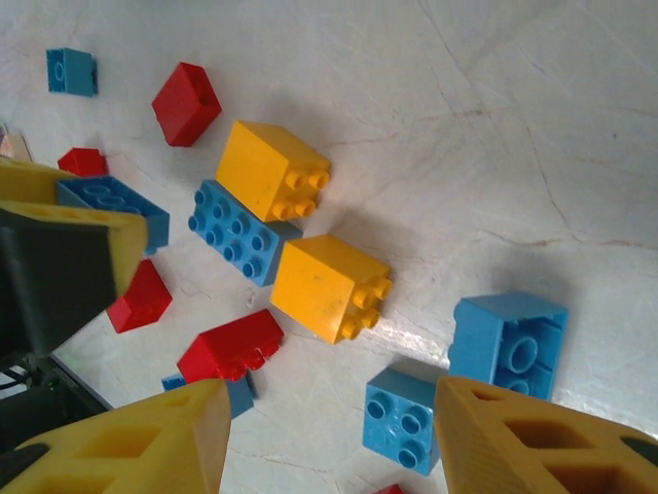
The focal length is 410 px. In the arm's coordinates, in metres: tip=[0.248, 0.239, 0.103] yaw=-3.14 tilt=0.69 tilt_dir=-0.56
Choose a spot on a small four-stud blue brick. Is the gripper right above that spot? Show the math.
Small four-stud blue brick: pixel (403, 417)
Going straight down, the gripper lands at: (457, 310)
Error right in the picture ≈ -0.014 m
Error up in the picture ≈ -0.043 m
Picture right, in the arm's axes = (cos(yaw), sin(yaw)) = (cos(-3.14), sin(-3.14)) = (-1.000, -0.002)
Picture up, in the arm's axes = (-sin(yaw), cos(yaw)) = (0.002, -1.000)
Move = error right × picture right + error up × picture up = -0.014 × (-1.000, -0.002) + (-0.043) × (0.002, -1.000) = (0.014, 0.043) m
Target = tip + move = (0.248, 0.239) + (0.014, 0.043) = (0.262, 0.282) m
Distance to move = √(0.014² + 0.043²) = 0.045 m
Lined up (within 0.02 m)? 0.045 ≥ 0.02, so no
